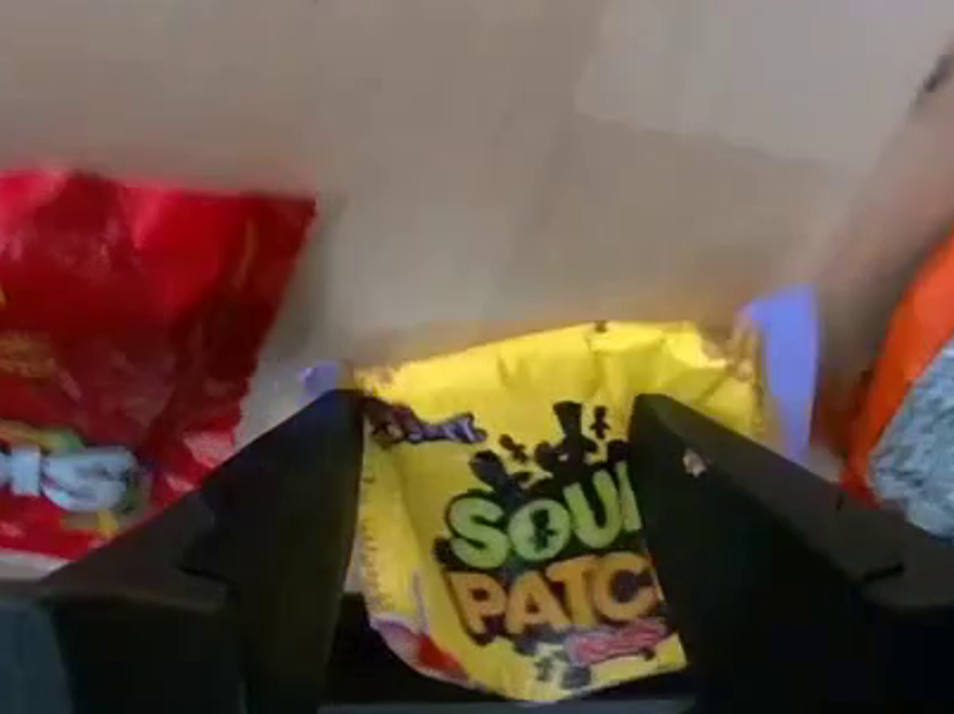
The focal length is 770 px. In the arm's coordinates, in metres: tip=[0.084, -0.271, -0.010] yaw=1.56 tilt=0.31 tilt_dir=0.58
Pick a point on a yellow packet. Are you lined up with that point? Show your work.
Yellow packet: at (511, 591)
Where the gripper would land: (505, 432)
Error right in the image ≈ -0.002 m
Error up in the image ≈ -0.017 m
Image right, in the arm's axes = (cos(yaw), sin(yaw)) = (cos(1.56), sin(1.56)) = (0.011, 1.000)
Image up, in the arm's axes = (-sin(yaw), cos(yaw)) = (-1.000, 0.011)
Move = error right × image right + error up × image up = -0.002 × (0.011, 1.000) + (-0.017) × (-1.000, 0.011) = (0.017, -0.002) m
Goal = tip + move = (0.084, -0.271) + (0.017, -0.002) = (0.101, -0.273) m
Length of the move = √(0.017² + (-0.002)²) = 0.017 m
Lined up (within 0.02 m)? 0.017 < 0.02, so yes
